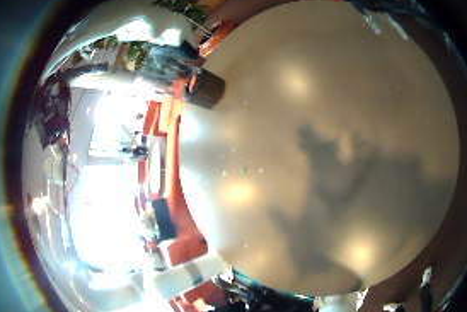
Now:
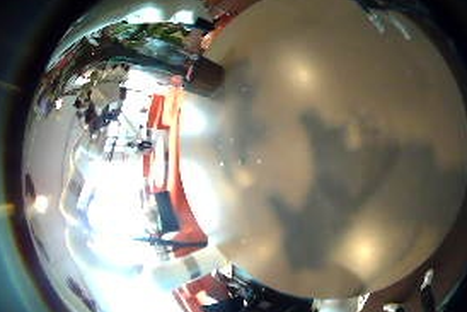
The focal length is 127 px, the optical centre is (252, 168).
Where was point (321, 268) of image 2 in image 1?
[319, 267]
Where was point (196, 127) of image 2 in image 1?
[198, 138]
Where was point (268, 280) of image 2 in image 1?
[269, 281]
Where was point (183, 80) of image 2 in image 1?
[184, 93]
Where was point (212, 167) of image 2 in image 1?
[213, 176]
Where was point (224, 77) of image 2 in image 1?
[225, 90]
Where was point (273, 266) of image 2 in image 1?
[274, 268]
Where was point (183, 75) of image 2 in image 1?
[184, 87]
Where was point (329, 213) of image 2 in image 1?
[325, 217]
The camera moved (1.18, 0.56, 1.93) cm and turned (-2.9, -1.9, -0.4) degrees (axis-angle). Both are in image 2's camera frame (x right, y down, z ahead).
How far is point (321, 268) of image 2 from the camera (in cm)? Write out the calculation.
Match in image 1: (319, 267)
Lens distortion: too large to triangulate
Depth by eye ~ 16.5 cm
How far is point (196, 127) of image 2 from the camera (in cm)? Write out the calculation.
Match in image 1: (198, 138)
Lens distortion: small
Corrected for the turn = (198, 138) rotated by (2.9, 1.9, 0.4) degrees = (202, 131)
Parallax in x = 202 - 196 = 6 px, too small to triangulate
Depth by eye ~ 41.1 cm
